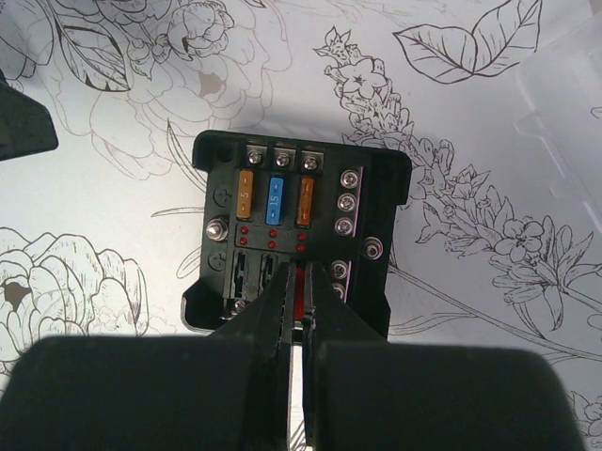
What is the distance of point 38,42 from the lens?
7.17 inches

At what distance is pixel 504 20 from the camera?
166 millimetres

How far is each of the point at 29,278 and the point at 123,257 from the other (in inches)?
2.17

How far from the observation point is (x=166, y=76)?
180mm

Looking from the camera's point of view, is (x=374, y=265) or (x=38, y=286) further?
(x=38, y=286)

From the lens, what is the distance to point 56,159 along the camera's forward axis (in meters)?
0.188

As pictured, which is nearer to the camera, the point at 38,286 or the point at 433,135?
the point at 433,135

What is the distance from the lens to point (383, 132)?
0.576ft

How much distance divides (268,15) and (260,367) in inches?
6.88

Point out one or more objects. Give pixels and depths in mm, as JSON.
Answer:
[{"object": "fuse box", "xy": [301, 202], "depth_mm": 152}]

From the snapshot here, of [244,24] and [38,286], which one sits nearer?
[244,24]

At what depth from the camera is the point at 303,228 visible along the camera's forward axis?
0.156 meters

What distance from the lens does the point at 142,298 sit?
0.194 meters

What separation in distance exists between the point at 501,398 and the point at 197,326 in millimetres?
144

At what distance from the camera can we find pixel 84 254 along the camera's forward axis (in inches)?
7.60

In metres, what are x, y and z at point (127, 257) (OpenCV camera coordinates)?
(-0.092, 0.016, 0.192)

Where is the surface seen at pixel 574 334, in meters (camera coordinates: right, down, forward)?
(0.133, 0.053, 0.180)

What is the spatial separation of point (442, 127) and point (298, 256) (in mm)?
91
